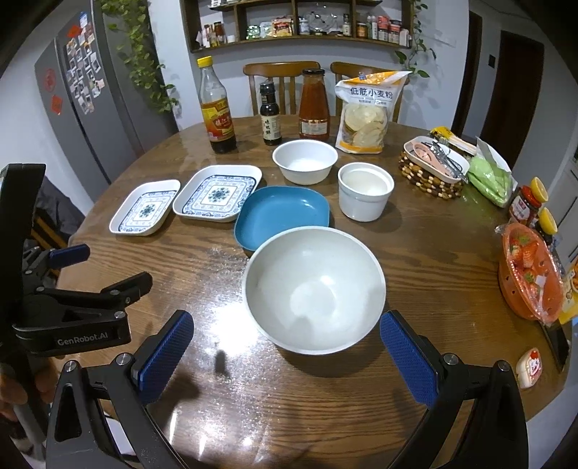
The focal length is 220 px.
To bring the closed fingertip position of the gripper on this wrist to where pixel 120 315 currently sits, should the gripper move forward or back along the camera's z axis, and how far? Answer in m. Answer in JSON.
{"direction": "back", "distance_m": 0.033}

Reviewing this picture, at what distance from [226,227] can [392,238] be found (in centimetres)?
25.7

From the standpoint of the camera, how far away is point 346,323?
0.224 meters

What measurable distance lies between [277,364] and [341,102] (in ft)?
4.207

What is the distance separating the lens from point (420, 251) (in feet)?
0.956

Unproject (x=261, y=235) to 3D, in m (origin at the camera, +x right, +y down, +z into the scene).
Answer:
(-0.038, -0.016, 0.321)

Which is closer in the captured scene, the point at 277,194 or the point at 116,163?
the point at 277,194

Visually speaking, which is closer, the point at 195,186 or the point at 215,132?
the point at 195,186

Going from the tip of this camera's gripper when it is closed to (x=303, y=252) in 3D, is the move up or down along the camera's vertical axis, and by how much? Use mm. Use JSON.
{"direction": "up", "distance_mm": 30}

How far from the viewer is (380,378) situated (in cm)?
19.5

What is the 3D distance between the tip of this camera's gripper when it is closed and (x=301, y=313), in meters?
0.125

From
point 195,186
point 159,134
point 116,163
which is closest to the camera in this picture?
point 195,186

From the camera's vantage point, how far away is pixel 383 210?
345mm

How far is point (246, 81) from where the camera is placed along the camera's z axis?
45.91 inches

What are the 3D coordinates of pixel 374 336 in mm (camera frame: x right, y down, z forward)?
(100, 102, 226)

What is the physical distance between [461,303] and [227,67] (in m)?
1.655

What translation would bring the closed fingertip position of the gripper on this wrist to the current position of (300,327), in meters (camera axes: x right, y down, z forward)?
(0.014, 0.053, 0.108)

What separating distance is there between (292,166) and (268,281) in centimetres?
26.7

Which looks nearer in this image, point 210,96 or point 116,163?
point 210,96

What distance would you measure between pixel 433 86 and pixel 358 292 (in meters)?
1.579

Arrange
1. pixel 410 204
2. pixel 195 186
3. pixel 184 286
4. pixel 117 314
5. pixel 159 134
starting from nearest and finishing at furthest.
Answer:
pixel 117 314 < pixel 184 286 < pixel 410 204 < pixel 195 186 < pixel 159 134

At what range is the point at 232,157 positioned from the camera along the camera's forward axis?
47.8 centimetres

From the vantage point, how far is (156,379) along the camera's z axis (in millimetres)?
65

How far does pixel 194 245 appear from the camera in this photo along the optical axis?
1.059 ft

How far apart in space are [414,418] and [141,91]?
1668mm

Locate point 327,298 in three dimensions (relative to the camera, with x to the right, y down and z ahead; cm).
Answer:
(4.8, 6.1, 25.4)

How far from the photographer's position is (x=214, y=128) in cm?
43.4
